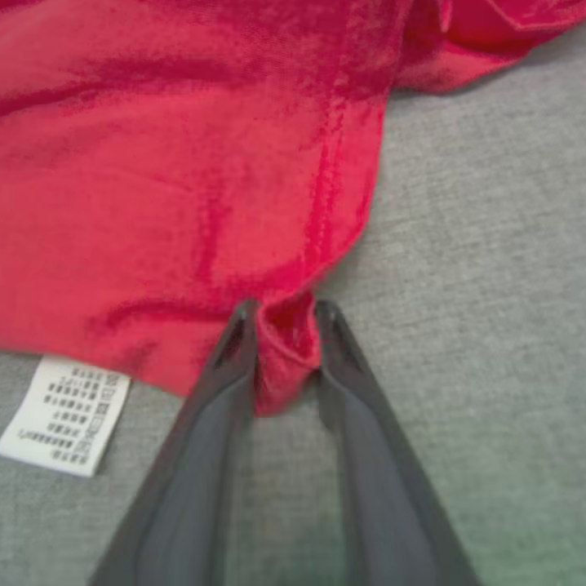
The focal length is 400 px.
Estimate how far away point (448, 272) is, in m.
0.095
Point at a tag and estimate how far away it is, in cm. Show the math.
Position in the image: (63, 415)
Edges: (45, 468), (80, 363)
Span in the image = √((80 − 45)² + (468 − 363)²) = 111 px
Physical span ≈ 2.4 cm
Depth = focal length × physical span ÷ span in the image = 400 × 2.4 ÷ 111 = 8.6 cm
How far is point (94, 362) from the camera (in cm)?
9.5
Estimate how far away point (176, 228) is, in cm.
10.3
